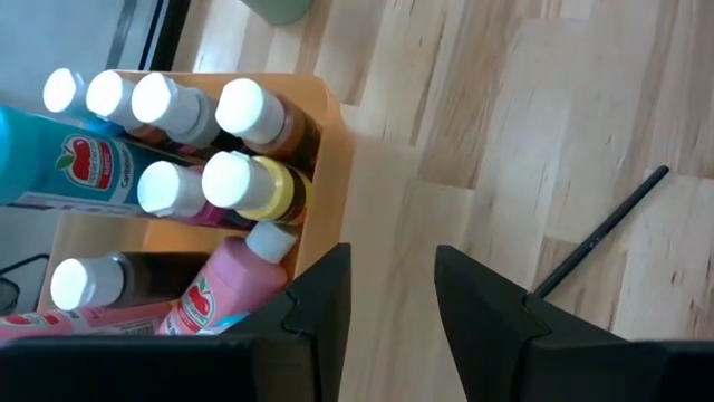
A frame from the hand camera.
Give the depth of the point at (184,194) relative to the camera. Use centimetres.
Maybe 17.9 centimetres.
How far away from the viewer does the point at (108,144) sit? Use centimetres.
It's about 20.9 centimetres away.
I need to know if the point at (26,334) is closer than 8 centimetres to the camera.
No.
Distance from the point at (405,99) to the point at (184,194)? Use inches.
Around 6.1 inches.
